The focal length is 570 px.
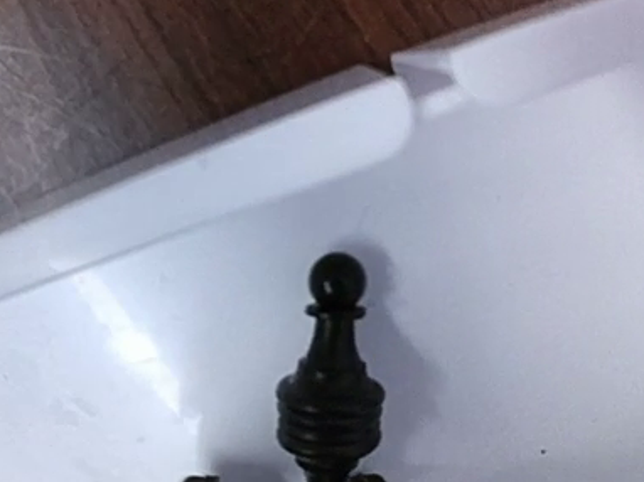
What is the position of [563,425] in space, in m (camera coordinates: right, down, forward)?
(0.043, 0.033, 0.093)

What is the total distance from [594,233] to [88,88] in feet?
0.265

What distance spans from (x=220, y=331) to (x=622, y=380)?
70 mm

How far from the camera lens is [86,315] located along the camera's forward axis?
88mm

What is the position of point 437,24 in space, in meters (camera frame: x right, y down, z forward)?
(0.017, -0.030, 0.076)

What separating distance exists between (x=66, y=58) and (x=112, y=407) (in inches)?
2.33

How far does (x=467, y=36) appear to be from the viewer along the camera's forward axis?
0.250 ft

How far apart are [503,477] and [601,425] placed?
2.0 cm

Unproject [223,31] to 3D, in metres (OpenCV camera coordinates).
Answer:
(-0.014, -0.030, 0.077)

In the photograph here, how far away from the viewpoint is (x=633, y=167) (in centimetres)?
7.9

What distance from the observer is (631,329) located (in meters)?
0.087

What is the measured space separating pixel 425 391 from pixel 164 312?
0.044m

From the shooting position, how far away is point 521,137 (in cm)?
7.8

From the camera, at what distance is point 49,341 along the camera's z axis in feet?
0.294

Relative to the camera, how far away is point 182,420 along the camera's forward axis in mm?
93

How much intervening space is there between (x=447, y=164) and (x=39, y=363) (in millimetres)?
76

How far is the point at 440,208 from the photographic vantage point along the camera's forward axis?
8.2cm

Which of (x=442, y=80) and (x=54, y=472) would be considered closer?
(x=442, y=80)

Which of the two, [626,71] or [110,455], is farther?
[110,455]

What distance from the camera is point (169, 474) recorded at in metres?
0.097
